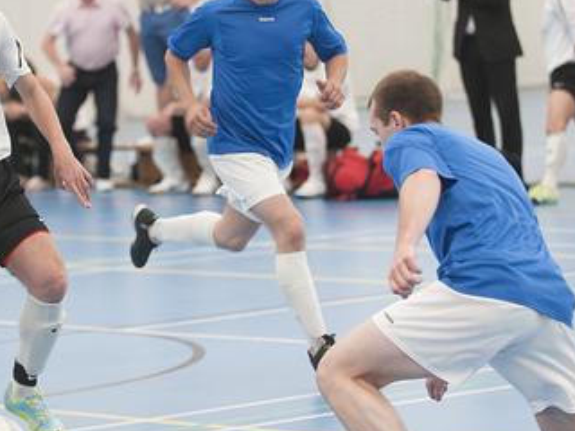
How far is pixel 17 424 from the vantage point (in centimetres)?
796

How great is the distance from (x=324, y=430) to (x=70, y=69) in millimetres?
12222

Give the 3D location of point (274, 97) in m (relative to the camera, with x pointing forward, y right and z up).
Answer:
(10.24, -0.07, 0.59)

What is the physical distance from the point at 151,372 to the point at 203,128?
1.27 meters

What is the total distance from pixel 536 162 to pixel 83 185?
44.1ft

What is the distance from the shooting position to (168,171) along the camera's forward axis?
1969 centimetres

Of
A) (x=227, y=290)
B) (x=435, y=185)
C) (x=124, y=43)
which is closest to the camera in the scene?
(x=435, y=185)

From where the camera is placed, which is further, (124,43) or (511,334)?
(124,43)

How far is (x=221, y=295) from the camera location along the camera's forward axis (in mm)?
12715

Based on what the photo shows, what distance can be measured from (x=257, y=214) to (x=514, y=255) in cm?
398

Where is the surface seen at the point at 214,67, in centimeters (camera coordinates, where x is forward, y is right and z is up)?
(1049, -37, 76)

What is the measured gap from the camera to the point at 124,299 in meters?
12.7

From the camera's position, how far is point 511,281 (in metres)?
6.06

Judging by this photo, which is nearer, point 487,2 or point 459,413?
point 459,413

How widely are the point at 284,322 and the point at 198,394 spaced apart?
2.30m

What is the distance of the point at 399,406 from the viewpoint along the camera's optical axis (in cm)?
868

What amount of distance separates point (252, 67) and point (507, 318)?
445cm

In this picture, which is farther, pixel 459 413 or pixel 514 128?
pixel 514 128

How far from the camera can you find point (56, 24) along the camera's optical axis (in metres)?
20.2

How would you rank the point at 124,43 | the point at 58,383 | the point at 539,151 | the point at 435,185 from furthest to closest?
the point at 124,43, the point at 539,151, the point at 58,383, the point at 435,185

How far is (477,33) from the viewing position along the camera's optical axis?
17.7 metres

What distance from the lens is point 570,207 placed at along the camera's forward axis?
17.0 m

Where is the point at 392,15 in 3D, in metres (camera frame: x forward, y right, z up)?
(26.94, 1.39, 2.64)
